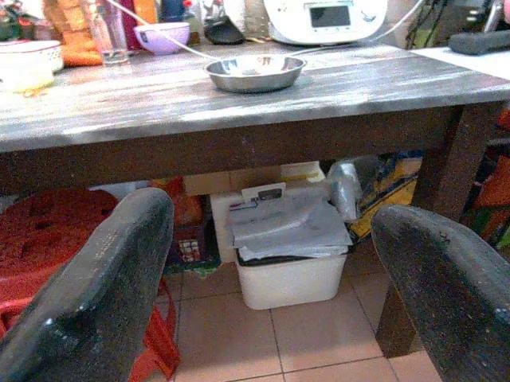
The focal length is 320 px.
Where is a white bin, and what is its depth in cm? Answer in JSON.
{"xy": [292, 267], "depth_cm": 91.6}
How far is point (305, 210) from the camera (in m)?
0.946
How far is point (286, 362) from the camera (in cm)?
86.8
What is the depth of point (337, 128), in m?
0.435
